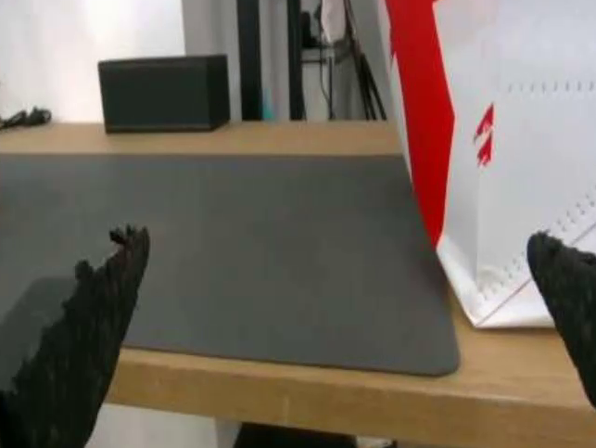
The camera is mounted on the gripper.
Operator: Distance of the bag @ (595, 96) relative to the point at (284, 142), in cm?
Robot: 50.2
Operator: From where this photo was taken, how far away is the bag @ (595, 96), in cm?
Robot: 20.5
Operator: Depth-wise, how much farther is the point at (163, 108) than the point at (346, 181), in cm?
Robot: 31.2
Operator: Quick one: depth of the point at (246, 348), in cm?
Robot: 22.9
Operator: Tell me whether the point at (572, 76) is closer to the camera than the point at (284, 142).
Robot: Yes.
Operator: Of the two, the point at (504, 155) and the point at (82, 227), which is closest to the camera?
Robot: point at (504, 155)
